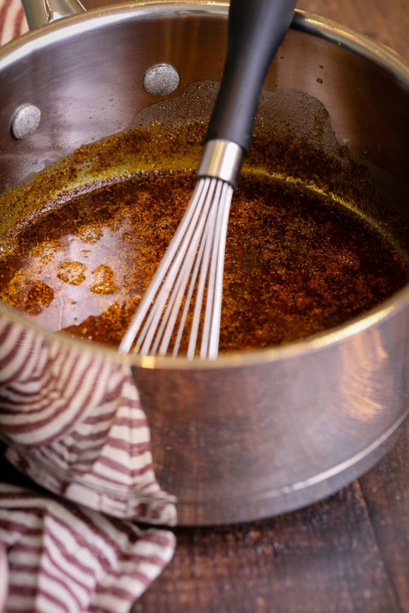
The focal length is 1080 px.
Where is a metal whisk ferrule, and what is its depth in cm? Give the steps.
Location: (221, 160)
Opposite edges: (203, 148), (239, 173)
Span in the image = √((239 - 203)² + (173 - 148)²) = 44 px
Physical span ≈ 2.1 cm
Distance = focal length · physical span / span in the image = 1080 · 2.1 / 44 = 51.5 cm
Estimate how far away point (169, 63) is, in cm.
67.8
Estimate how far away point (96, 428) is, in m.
0.453
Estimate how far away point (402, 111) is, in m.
0.616
